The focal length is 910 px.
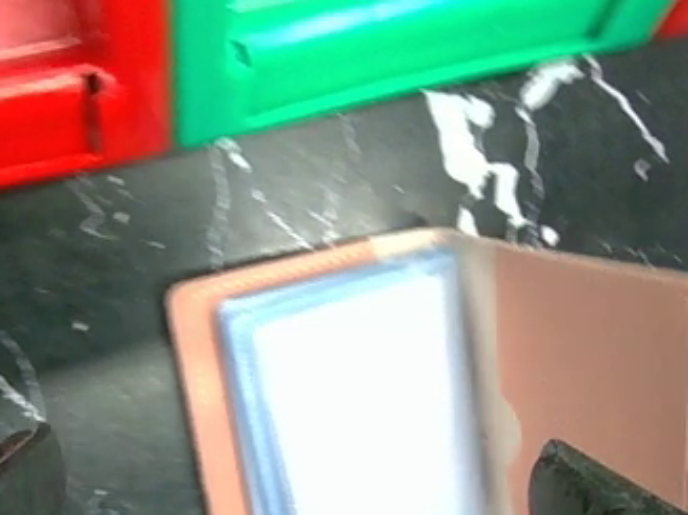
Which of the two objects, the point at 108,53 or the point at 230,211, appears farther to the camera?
the point at 230,211

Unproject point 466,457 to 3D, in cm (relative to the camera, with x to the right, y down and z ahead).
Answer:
(3.5, 5.7, 25.8)

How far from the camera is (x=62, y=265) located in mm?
223

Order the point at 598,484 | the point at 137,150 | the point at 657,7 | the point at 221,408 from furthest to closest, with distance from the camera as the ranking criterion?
1. the point at 221,408
2. the point at 657,7
3. the point at 137,150
4. the point at 598,484

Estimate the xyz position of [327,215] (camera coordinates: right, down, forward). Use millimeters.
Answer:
(-5, -11, 246)

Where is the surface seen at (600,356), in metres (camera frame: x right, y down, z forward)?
(0.059, 0.023, 0.213)

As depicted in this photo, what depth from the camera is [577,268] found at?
0.699ft

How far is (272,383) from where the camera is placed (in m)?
0.230

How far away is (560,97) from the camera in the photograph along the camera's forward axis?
10.41 inches

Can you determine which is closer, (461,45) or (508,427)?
(461,45)

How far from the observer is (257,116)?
200mm

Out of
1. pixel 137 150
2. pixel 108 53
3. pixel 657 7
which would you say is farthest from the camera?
pixel 657 7

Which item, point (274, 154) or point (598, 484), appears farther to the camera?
point (274, 154)

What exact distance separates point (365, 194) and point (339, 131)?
18 mm

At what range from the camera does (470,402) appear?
0.254 metres

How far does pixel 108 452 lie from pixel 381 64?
12.1 centimetres

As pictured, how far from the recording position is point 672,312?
0.634 feet

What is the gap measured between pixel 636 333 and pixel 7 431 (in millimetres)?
154

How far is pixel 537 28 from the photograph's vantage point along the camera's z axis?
216 mm

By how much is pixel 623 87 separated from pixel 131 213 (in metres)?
0.145

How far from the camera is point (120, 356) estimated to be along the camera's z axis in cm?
23.3

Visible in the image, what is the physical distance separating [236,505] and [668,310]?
0.126 meters

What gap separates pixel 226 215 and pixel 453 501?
105mm
